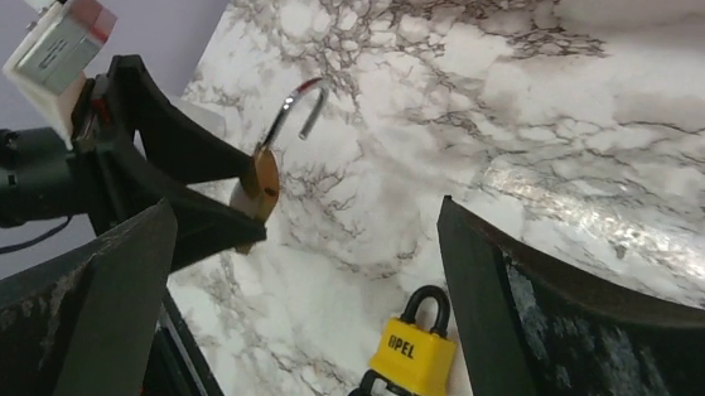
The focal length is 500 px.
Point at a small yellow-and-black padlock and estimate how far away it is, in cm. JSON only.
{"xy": [413, 358], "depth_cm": 28.9}
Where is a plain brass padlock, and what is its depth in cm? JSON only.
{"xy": [255, 194], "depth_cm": 32.7}
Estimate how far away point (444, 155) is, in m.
0.356
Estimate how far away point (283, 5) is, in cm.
60.2
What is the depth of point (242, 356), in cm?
44.3
